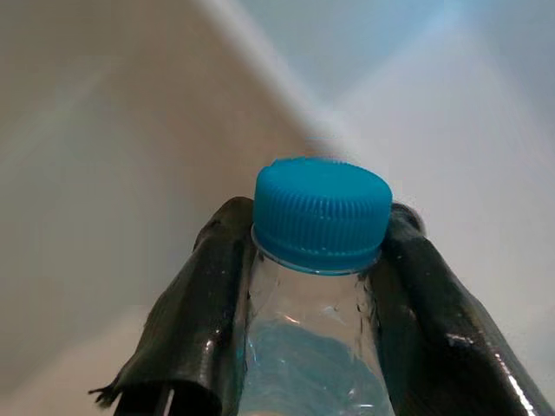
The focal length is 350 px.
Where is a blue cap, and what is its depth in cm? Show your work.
Location: (323, 210)
Endpoints: (254, 204), (386, 226)
Size in pixels = √((386 − 254)² + (226 − 204)²) = 134 px
Real size ≈ 2.7 cm
Depth = focal length × real size / size in pixels = 350 × 2.7 / 134 = 7.1 cm
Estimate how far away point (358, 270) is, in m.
0.07
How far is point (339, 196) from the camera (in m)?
0.07
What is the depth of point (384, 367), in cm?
7.4
